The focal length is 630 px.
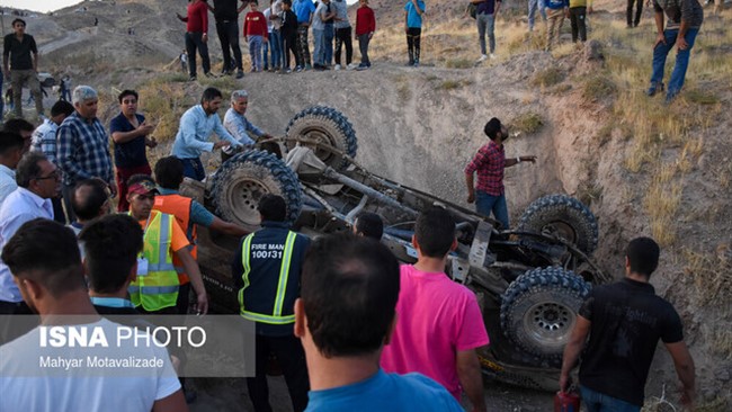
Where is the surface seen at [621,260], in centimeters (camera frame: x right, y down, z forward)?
(345, 74, 856)

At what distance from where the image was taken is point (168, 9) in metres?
55.1

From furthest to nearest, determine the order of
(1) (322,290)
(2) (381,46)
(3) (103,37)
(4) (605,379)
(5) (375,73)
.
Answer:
1. (3) (103,37)
2. (2) (381,46)
3. (5) (375,73)
4. (4) (605,379)
5. (1) (322,290)

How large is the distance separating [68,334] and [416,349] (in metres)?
1.72

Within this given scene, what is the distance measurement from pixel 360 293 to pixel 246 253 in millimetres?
2875

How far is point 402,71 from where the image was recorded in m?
14.3

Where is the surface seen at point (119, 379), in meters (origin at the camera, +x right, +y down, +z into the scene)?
(-0.96, 0.68, 2.46)

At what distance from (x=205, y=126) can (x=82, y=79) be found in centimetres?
1938

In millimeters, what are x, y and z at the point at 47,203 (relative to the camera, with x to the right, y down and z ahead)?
(-2332, -21, 4637)

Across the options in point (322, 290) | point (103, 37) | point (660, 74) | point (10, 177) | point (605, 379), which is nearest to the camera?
point (322, 290)

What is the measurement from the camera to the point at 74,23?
46.2 metres

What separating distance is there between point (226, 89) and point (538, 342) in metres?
8.91

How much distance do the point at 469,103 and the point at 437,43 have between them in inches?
350

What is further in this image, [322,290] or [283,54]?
[283,54]

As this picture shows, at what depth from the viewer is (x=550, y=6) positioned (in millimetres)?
13922

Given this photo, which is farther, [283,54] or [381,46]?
[381,46]

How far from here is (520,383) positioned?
6527 millimetres

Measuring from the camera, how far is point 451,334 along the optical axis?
3361mm

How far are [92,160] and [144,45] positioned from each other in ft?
107

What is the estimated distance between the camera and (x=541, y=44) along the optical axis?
15.1 metres

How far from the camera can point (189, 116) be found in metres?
7.33

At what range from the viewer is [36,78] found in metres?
12.6

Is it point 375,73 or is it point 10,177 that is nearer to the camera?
point 10,177
